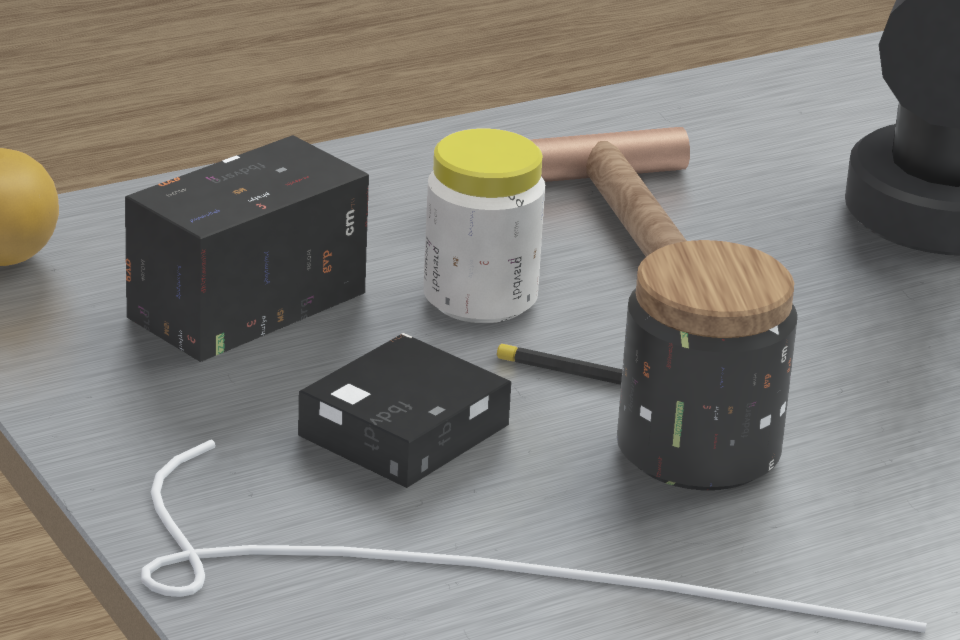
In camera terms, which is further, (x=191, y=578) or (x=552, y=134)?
(x=552, y=134)

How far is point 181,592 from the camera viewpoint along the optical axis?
4.420 ft

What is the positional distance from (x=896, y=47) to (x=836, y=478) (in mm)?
302

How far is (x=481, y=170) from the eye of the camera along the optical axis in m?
1.55

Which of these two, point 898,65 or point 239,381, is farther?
point 898,65

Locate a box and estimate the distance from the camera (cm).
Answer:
(404, 409), 145.4 cm

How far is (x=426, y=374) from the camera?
148.6 cm

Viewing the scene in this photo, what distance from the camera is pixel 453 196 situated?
5.110ft

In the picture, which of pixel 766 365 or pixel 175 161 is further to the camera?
pixel 175 161

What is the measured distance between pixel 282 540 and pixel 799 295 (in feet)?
1.28

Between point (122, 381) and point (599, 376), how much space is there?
0.26 metres

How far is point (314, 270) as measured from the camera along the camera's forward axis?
1577 mm

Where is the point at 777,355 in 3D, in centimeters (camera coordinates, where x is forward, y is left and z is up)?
(142.3, -14.8, -1.8)

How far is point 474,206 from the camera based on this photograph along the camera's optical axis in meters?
1.55

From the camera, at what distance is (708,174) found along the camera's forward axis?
1.77 metres

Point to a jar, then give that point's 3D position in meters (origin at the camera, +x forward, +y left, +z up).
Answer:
(707,365), at (1.411, -0.112, -0.022)

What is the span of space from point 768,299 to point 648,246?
239mm

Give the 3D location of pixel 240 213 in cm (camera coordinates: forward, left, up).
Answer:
(152.9, 12.8, 5.7)

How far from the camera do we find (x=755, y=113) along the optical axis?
1.85m
